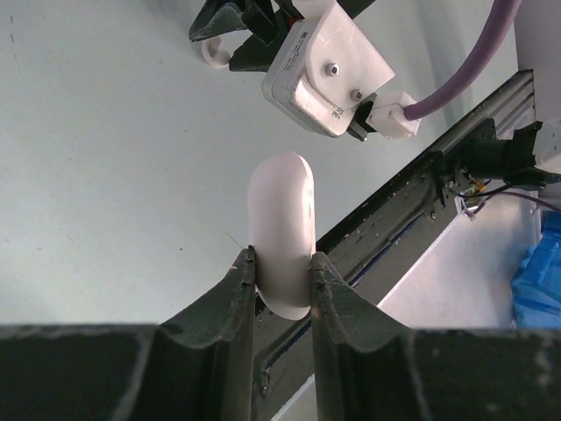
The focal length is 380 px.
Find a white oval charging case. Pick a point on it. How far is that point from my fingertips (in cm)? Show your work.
Where the fingertips would meet: pixel (286, 259), depth ~ 14.9 cm
White oval charging case: pixel (281, 181), depth ~ 13.6 cm
Ahead = object depth - fingertip depth = 13.6 - 14.9 = -1.3 cm
Right of the fingertips ~ -0.2 cm
Down from the fingertips ~ -2.9 cm
Total distance = sqrt(ahead**2 + right**2 + down**2) = sqrt((-1.3)**2 + (-0.2)**2 + (-2.9)**2) = 3.2 cm
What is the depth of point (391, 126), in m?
0.18
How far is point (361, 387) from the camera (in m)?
0.05
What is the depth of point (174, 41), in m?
0.30
